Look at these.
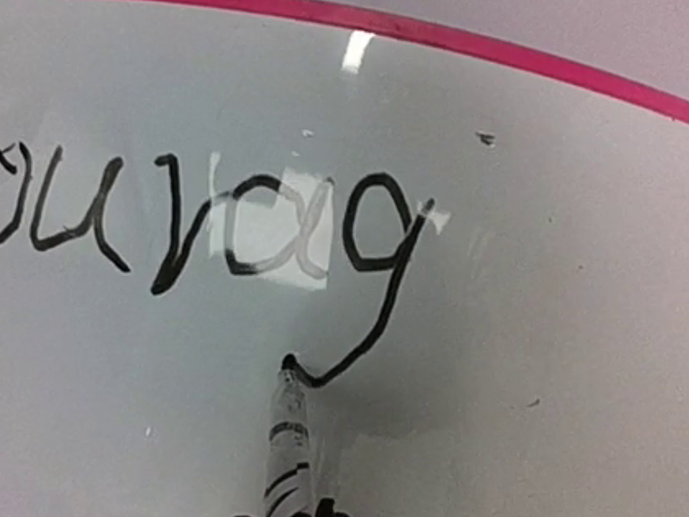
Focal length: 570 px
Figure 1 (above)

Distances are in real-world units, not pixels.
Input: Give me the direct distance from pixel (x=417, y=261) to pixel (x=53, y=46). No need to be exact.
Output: The distance is about 4 inches.
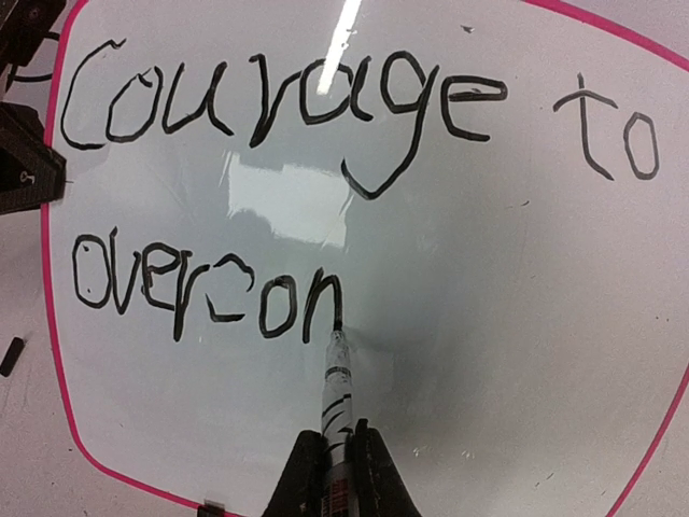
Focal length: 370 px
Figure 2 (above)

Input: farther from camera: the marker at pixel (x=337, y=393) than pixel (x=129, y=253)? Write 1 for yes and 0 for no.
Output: 0
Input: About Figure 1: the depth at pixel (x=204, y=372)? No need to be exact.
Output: Its depth is about 5 inches.
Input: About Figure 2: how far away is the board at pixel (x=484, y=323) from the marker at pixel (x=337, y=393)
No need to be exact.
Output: It comes to 3 inches.
